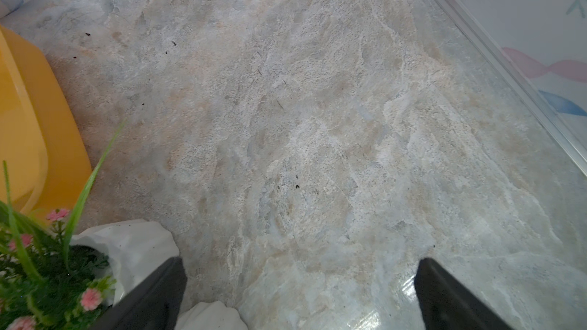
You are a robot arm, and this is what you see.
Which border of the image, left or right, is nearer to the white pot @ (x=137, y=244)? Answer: left
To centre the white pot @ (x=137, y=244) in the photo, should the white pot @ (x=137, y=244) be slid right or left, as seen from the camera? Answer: right
